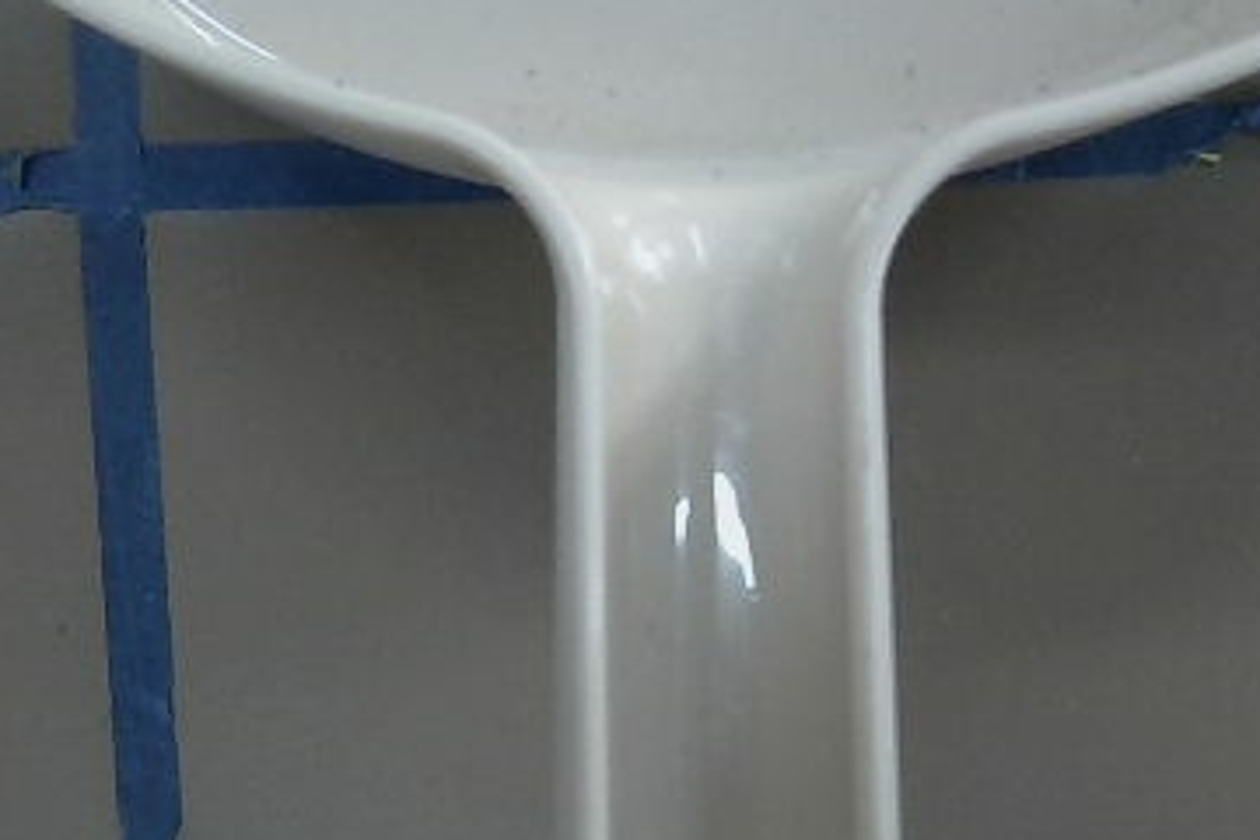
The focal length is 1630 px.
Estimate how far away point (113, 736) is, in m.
0.258
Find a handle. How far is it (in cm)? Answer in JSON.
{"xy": [729, 652], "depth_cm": 15.2}
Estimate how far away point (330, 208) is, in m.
0.246
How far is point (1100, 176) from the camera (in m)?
0.242
